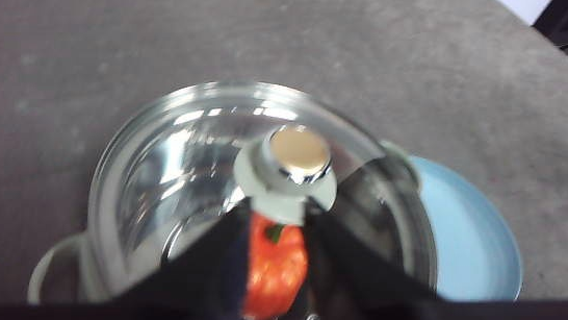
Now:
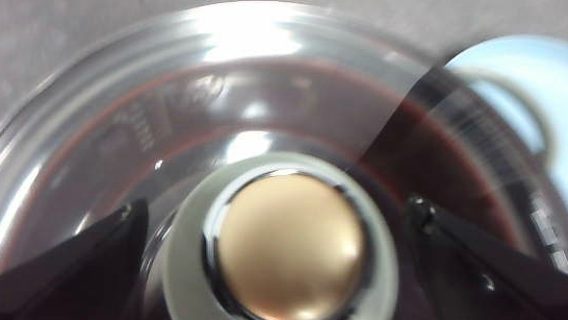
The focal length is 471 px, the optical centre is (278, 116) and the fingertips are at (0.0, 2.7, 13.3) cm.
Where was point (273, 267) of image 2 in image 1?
[295, 152]
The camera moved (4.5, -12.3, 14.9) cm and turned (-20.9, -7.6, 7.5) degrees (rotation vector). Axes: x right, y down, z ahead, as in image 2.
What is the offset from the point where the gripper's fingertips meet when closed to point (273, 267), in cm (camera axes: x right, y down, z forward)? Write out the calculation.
In image 1: (295, 152)
Lens distortion: small
Corrected for the turn = (295, 152) rotated by (20.9, 7.6, -7.5) degrees = (354, -31)
Parallax in y = -31 - 267 = -298 px
Pixels from centre = -31 - 116 = -147 px
Depth = (focal length × move down - pixels from centre × move ahead) / parallax = (471 × (-12.3) - (-147) × 14.9) / (-298) = (-5793.3 - (-2190.3)) / (-298) = -3603 / (-298) = 12.1 cm
Right of the camera = (x - centre x) × depth / focal length = (273 - 278) × 12.1 / 471 = -0.1 cm
Down from the camera = (y - centre y) × depth / focal length = (267 - 116) × 12.1 / 471 = 3.9 cm
Offset = (right, down, depth) - fingertips = (-0.1, 3.9, 12.1) - (0.0, 2.7, 13.3) = (-0.1, 1.2, -1.2) cm
Would closing now pinch that exact spot? yes
